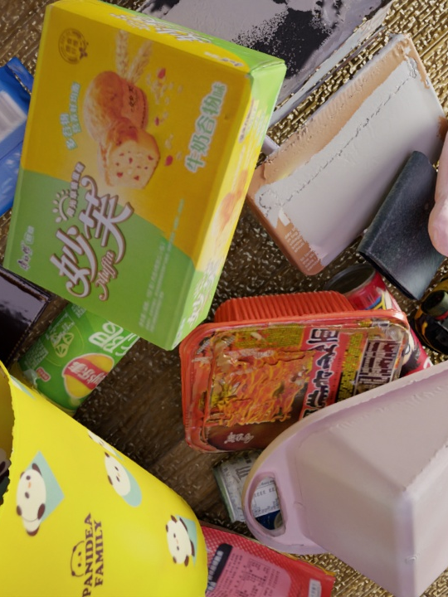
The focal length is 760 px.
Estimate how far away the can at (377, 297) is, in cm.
70.4
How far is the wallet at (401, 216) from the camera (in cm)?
66.7
